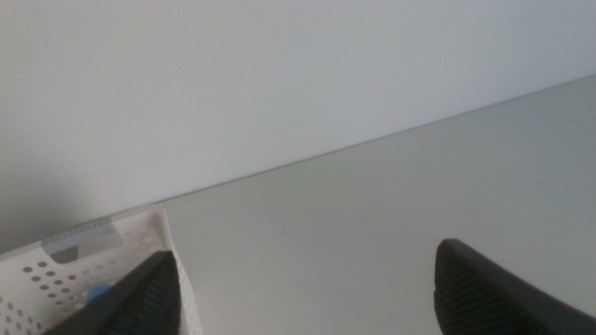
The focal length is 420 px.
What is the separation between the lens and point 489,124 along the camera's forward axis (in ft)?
2.232

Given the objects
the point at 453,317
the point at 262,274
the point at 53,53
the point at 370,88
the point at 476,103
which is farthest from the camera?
the point at 476,103

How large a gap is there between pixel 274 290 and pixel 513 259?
29.3cm

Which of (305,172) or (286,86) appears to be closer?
(286,86)

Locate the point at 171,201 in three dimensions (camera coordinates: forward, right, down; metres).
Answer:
(0.663, -0.206, 0.050)

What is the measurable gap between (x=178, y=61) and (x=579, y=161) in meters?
0.561

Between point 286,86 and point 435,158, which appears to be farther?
point 435,158

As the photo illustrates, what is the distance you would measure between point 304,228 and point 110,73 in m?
0.313

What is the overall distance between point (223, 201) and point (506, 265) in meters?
0.396

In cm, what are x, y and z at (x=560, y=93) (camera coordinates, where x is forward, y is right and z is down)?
(70.7, 43.0, -12.7)

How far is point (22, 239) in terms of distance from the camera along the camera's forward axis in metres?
0.649

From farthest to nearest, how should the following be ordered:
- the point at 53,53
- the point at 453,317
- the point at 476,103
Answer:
the point at 476,103
the point at 53,53
the point at 453,317

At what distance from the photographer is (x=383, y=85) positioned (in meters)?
0.607

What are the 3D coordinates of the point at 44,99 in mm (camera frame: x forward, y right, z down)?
(496, -303, -83)

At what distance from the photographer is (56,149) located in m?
0.549

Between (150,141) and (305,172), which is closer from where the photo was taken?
(150,141)

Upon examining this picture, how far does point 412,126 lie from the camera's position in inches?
26.88

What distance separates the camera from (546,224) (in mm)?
537

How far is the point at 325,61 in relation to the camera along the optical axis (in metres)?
0.556

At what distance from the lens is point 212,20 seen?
1.567 ft

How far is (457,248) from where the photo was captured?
4.19 inches

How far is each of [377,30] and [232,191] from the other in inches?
12.53

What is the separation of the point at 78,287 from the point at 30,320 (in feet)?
0.184
